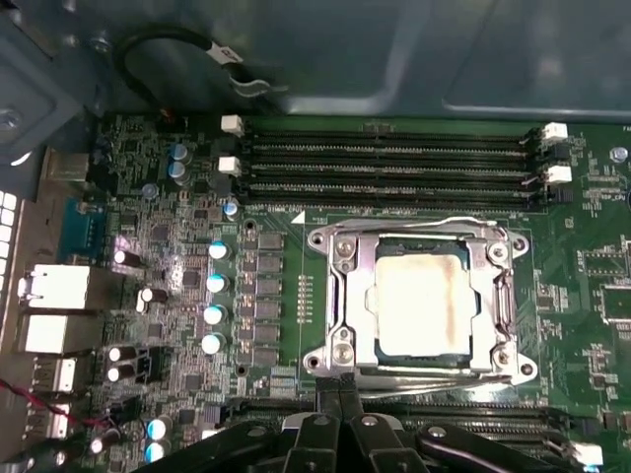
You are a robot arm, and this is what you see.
Input: Please tell me whether the spot at (105, 226) or the spot at (223, 415) is farther from the camera. Tell me briefly.
Output: The more distant is the spot at (105, 226).
